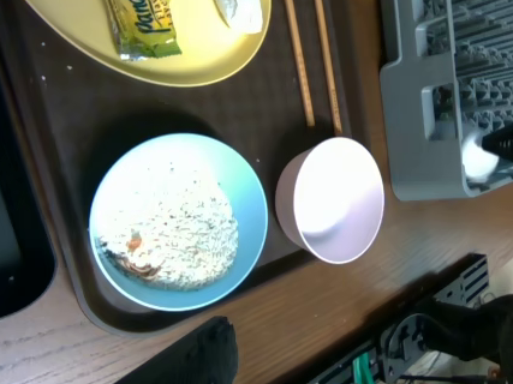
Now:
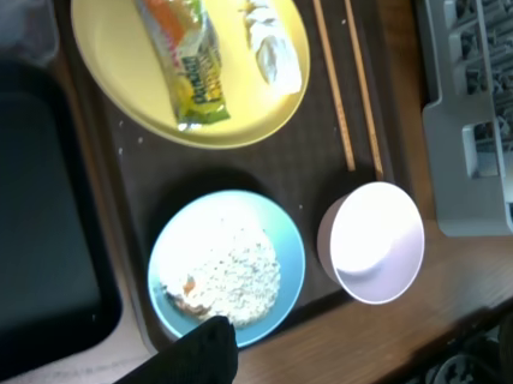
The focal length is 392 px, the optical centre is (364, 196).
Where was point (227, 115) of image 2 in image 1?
[178, 50]
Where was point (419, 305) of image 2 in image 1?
[374, 268]
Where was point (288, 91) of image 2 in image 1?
[248, 31]
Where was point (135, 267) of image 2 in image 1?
[66, 218]
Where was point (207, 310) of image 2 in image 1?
[156, 270]
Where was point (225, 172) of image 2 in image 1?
[175, 115]
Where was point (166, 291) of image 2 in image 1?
[106, 248]
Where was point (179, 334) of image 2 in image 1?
[128, 294]
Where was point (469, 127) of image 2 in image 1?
[428, 89]
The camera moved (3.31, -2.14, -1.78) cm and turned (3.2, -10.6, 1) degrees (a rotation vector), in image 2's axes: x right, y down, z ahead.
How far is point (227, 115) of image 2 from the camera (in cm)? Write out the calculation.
Same point in image 1: (178, 50)
Lens distortion: small
With the camera's turn undone = (178, 50) rotated by (-3.2, 10.6, -1) degrees = (261, 85)
Parallax in x = 261 − 227 = 34 px
Pixels from centre = 261 − 364 = -103 px
Depth = (focal length × move right − pixels from centre × move ahead) / parallax = (392 × 3.31 − (-103) × (-1.78)) / 34 = (1297.52 − 183.34) / 34 = 1114.18 / 34 = 32.8 cm
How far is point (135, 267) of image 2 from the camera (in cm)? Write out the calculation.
Same point in image 1: (66, 218)
Lens distortion: small
With the camera's turn undone = (66, 218) rotated by (-3.2, 10.6, -1) degrees = (167, 241)
Parallax in x = 167 − 135 = 32 px
Pixels from centre = 167 − 364 = -197 px
Depth = (focal length × move right − pixels from centre × move ahead) / parallax = (392 × 3.31 − (-197) × (-1.78)) / 32 = (1297.52 − 350.66) / 32 = 946.86 / 32 = 29.6 cm
